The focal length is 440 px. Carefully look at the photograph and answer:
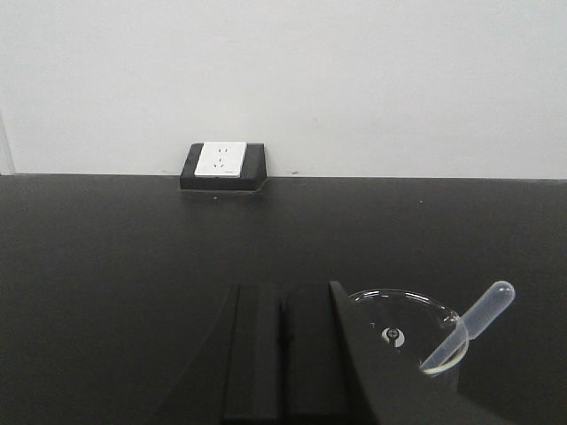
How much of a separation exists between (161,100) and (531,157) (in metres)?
0.678

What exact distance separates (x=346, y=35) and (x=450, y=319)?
60.5 cm

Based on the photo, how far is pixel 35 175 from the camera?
3.024 feet

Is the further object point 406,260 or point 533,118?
point 533,118

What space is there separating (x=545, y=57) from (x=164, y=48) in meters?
0.650

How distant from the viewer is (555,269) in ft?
1.569

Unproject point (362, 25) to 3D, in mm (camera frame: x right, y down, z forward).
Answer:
(133, -292, 737)

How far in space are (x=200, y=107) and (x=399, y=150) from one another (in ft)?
1.246

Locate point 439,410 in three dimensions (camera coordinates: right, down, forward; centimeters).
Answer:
(2.3, 3.1, 6.4)

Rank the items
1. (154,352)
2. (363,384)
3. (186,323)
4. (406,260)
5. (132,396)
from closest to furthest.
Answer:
(363,384)
(132,396)
(154,352)
(186,323)
(406,260)

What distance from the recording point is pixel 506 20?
2.299ft

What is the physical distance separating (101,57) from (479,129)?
2.312 feet

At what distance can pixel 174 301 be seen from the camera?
0.449 metres

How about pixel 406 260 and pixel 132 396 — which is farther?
pixel 406 260

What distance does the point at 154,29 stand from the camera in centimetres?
79.9

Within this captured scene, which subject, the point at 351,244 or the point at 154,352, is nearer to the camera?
the point at 154,352

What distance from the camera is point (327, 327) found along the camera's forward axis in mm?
96

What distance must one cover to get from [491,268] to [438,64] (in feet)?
1.300

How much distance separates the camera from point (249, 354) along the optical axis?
0.084 meters

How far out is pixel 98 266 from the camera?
0.530 meters

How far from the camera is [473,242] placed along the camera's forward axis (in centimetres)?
54.9

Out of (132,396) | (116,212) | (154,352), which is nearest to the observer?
(132,396)

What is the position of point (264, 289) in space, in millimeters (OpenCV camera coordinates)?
(-5, 23, 107)
